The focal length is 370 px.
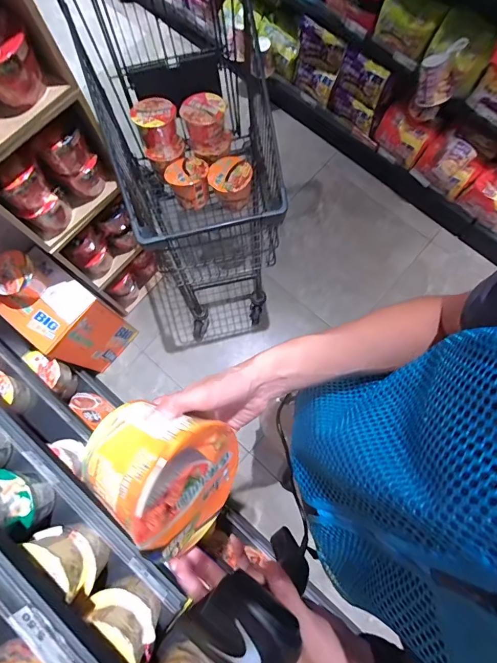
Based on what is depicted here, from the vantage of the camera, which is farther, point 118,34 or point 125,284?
point 118,34

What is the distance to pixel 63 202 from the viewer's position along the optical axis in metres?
0.931

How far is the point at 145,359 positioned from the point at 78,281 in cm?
43.9

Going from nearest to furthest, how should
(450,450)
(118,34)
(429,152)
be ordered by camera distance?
(450,450), (429,152), (118,34)

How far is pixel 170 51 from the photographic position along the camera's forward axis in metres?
2.010

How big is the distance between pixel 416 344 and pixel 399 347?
0.061ft

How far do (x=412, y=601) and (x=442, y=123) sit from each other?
4.988 feet

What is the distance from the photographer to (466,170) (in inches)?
51.41

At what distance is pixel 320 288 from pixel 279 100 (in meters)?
0.889

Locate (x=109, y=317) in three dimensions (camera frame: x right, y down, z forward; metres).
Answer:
(-0.471, -0.046, 1.249)

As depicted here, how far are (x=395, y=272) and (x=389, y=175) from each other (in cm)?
41.9

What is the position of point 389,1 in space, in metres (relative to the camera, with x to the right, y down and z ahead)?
(0.430, -1.006, 1.127)

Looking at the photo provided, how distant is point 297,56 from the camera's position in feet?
4.881

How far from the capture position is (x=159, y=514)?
316mm

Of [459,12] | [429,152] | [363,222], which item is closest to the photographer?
[459,12]

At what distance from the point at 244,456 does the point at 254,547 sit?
305 millimetres

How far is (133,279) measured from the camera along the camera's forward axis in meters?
1.450

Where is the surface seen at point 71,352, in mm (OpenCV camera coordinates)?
(-581, 68, 1215)

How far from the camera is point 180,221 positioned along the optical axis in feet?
3.876

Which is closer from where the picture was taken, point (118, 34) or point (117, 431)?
point (117, 431)

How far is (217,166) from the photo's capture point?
108.6cm

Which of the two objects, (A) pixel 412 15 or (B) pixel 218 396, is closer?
(B) pixel 218 396

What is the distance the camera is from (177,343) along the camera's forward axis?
1.488 metres
